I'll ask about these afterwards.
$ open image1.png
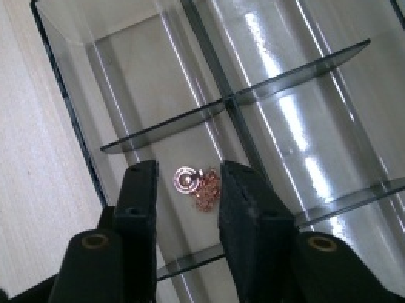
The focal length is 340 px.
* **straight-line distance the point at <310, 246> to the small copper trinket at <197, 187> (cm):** 9
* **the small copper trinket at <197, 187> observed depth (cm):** 16
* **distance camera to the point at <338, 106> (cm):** 17
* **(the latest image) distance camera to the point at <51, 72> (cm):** 17
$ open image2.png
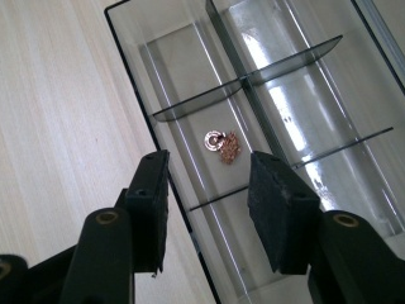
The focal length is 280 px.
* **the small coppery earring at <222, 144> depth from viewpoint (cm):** 18
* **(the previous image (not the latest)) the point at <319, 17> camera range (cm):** 17
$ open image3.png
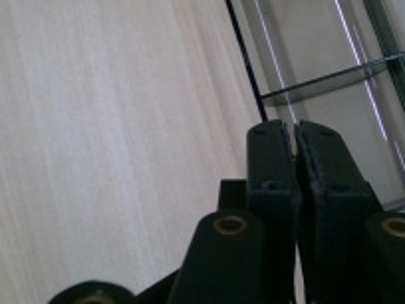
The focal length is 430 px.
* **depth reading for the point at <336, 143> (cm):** 9
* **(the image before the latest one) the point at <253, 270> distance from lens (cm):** 17
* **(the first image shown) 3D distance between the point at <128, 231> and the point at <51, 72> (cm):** 13
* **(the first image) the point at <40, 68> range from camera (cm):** 17
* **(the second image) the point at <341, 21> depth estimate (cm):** 19
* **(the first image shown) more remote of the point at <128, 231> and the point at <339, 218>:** point at <339, 218>
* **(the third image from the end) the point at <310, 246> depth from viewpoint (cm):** 7
